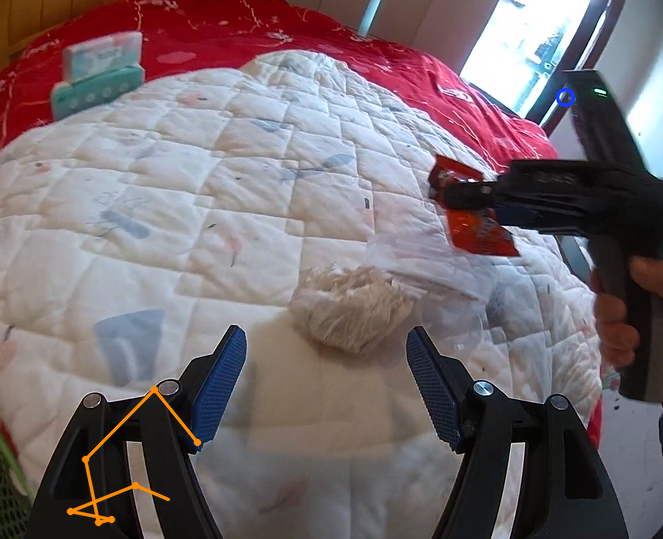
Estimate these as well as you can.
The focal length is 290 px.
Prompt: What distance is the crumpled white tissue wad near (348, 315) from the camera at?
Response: approx. 13.9 cm

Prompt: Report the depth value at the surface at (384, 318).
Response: approx. 14.5 cm

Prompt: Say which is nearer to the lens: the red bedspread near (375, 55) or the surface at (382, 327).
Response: the surface at (382, 327)

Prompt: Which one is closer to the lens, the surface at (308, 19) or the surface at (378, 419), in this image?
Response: the surface at (378, 419)

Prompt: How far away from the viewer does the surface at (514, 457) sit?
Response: approx. 14.5 cm

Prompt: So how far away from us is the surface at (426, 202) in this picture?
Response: approx. 30.1 cm

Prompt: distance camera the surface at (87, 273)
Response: approx. 12.6 cm

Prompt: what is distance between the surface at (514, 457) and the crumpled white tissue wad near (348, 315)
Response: approx. 17.5 cm

